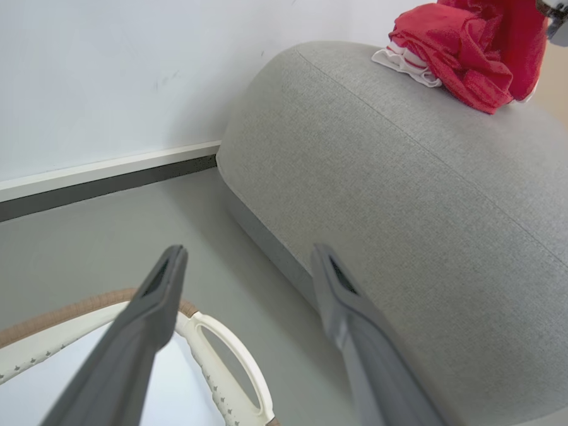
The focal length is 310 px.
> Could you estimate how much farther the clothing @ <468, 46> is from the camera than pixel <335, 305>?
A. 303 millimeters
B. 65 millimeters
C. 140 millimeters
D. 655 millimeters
A.
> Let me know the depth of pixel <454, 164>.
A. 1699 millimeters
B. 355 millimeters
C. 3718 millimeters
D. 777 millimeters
B.
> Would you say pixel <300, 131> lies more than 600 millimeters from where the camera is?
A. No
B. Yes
A.
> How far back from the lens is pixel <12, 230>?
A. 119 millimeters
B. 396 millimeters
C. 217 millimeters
B.
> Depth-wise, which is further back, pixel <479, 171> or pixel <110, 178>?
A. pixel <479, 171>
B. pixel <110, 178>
B.
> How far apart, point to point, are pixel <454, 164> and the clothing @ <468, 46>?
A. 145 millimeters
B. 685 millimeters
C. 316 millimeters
A.
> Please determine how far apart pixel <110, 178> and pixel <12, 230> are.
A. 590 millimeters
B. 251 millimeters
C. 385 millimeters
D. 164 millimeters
D.
